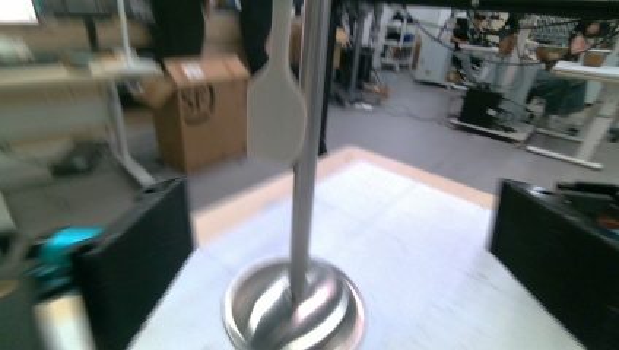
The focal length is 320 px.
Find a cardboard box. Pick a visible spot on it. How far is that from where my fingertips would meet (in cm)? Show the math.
Where the fingertips would meet: pixel (336, 196), depth ≈ 11.4 cm
Cardboard box: pixel (200, 117), depth ≈ 180.2 cm
Forward = object depth - fingertip depth = 180.2 - 11.4 = 168.8 cm
Right of the fingertips ≈ -63.0 cm
Down from the fingertips ≈ -33.7 cm
Total distance = √(forward² + right² + down²) = √(168.8² + (-63.0)² + (-33.7)²) = 183.3 cm
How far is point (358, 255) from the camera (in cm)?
41.9
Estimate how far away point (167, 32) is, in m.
1.998
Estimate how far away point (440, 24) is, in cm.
478.6
